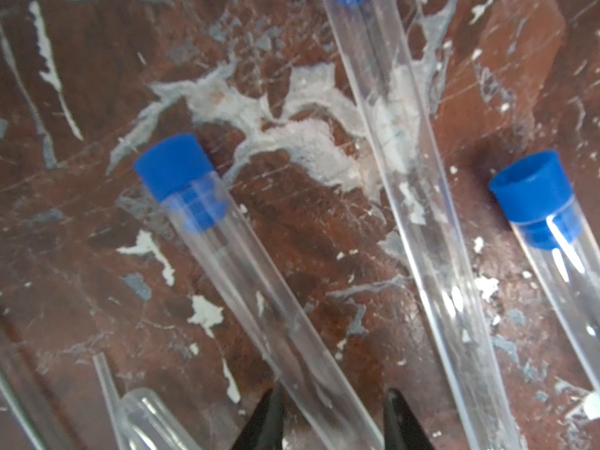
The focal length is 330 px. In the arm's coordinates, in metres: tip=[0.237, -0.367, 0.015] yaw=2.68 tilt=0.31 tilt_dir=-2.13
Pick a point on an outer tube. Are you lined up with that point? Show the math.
Outer tube: at (529, 186)
Spot straight below the gripper: (329, 394)
Gap right in the picture ≈ 0.048 m
Gap up in the picture ≈ 0.061 m
Picture right, in the arm's axes = (cos(yaw), sin(yaw)) = (cos(2.68), sin(2.68)) = (-0.895, 0.445)
Picture up, in the arm's axes = (-sin(yaw), cos(yaw)) = (-0.445, -0.895)
Move = gap right * picture right + gap up * picture up = 0.048 * (-0.895, 0.445) + 0.061 * (-0.445, -0.895) = (-0.070, -0.033) m
New position = tip + move = (0.237, -0.367) + (-0.070, -0.033) = (0.167, -0.400) m
Distance to move = sqrt((-0.070)^2 + (-0.033)^2) = 0.077 m
Lined up (within 0.02 m)? 0.077 >= 0.02, so no
